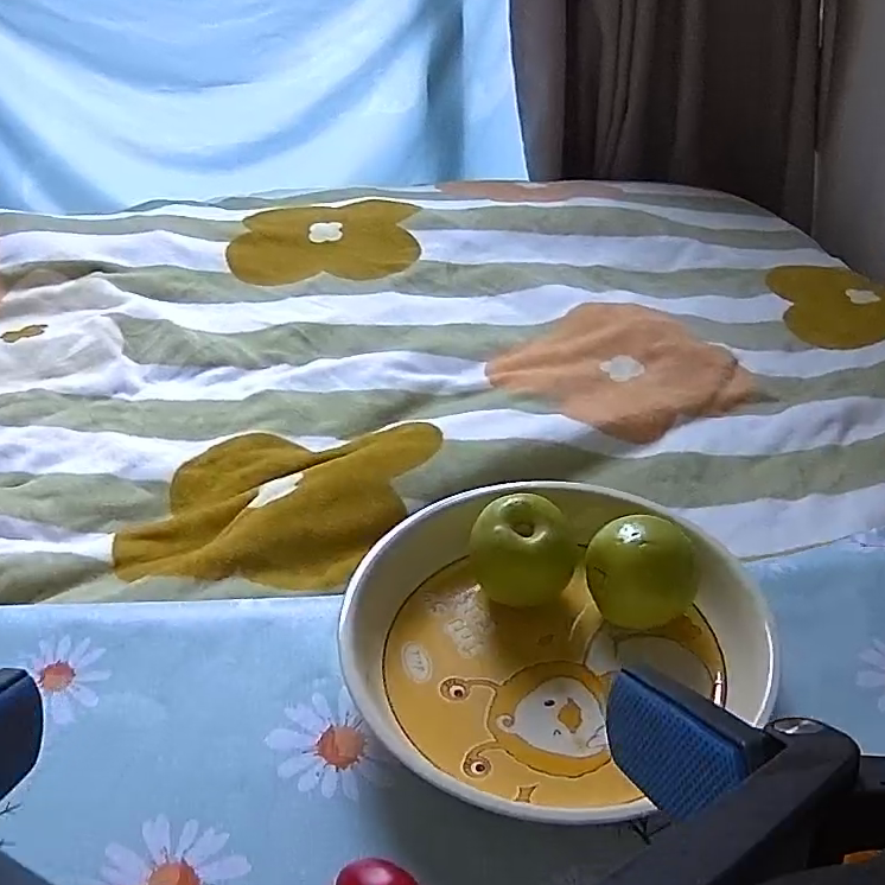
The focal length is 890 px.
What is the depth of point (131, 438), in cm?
89.0
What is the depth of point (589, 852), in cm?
32.0
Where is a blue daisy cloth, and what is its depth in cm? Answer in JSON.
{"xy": [209, 763], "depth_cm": 37.0}
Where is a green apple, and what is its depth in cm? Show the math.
Position in the image: (526, 554)
Endpoints: (498, 499), (544, 603)
Span in the image = sqrt((544 - 498)^2 + (603 - 499)^2) = 114 px
Actual span ≈ 5.3 cm
Depth = focal length * actual span / span in the image = 890 * 5.3 / 114 = 41.4 cm
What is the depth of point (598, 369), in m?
0.909
